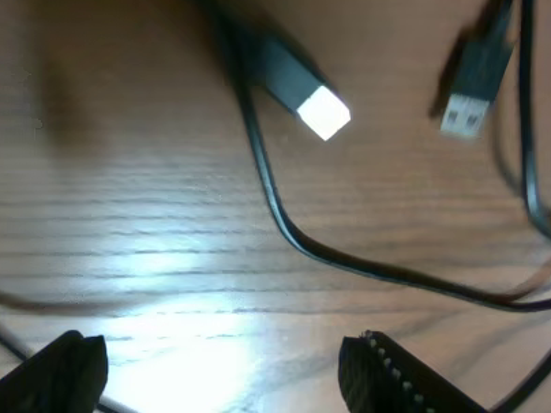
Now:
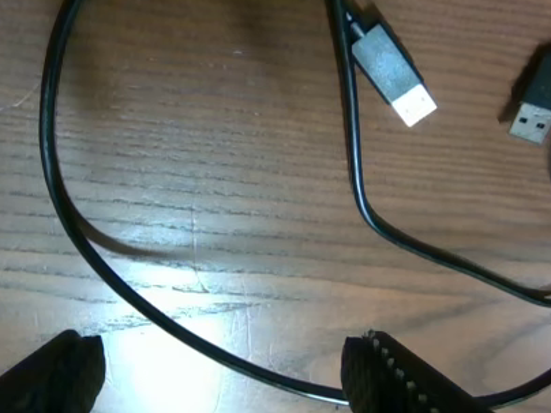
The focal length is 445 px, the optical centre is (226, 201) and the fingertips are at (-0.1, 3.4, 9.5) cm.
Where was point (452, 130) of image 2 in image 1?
[375, 134]
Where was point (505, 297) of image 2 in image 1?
[467, 307]
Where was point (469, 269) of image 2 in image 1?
[421, 282]
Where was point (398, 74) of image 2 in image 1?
[296, 79]
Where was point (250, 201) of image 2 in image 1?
[158, 237]
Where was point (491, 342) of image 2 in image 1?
[461, 356]
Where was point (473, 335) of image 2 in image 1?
[439, 351]
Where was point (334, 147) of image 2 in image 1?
[243, 169]
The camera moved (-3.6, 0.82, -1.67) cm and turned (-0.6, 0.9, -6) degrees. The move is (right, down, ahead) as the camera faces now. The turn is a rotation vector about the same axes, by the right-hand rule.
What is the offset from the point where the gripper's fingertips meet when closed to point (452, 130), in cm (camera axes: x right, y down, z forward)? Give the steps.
Same point in image 1: (375, 134)
Lens distortion: small
With the camera's turn undone = (375, 134) rotated by (0.6, -0.9, 6) degrees = (374, 145)
Shift in x = 374 - 452 = -78 px
Pixels from centre = 374 - 226 = 148 px
Depth = (focal length * move right - pixels from centre * move ahead) / shift = (445 * (-3.6) - 148 * (-1.67)) / (-78) = (-1602 - (-247.16)) / (-78) = -1354.84 / (-78) = 17.4 cm
Right of the camera = (x - centre x) * depth / focal length = (452 - 226) * 17.4 / 445 = 8.8 cm
Down from the camera = (y - centre y) * depth / focal length = (130 - 201) * 17.4 / 445 = -2.8 cm
Offset = (right, down, depth) - fingertips = (8.8, -2.8, 17.4) - (-0.1, 3.4, 9.5) = (8.9, -6.2, 7.9) cm
Between the fingers? no
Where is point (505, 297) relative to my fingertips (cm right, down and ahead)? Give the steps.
Same point in image 1: (467, 307)
Lens distortion: small
With the camera's turn undone = (467, 307) rotated by (0.6, -0.9, 6) degrees = (445, 325)
Shift in x = 445 - 505 = -60 px
Pixels from centre = 445 - 226 = 219 px
Depth = (focal length * move right - pixels from centre * move ahead) / shift = (445 * (-3.6) - 219 * (-1.67)) / (-60) = (-1602 - (-365.73)) / (-60) = -1236.27 / (-60) = 20.6 cm
Right of the camera ≈ 13.1 cm
Down from the camera ≈ 4.5 cm
Offset = (right, down, depth) - fingertips = (13.1, 4.5, 20.6) - (-0.1, 3.4, 9.5) = (13.2, 1.1, 11.1) cm
Between the fingers? no
